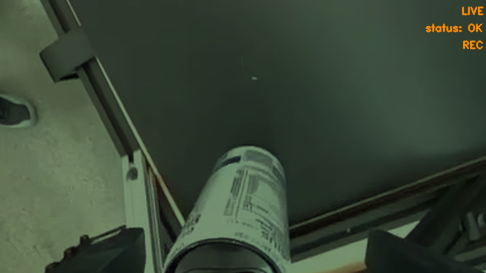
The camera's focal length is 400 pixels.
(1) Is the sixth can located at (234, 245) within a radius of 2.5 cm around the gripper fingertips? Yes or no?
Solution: No
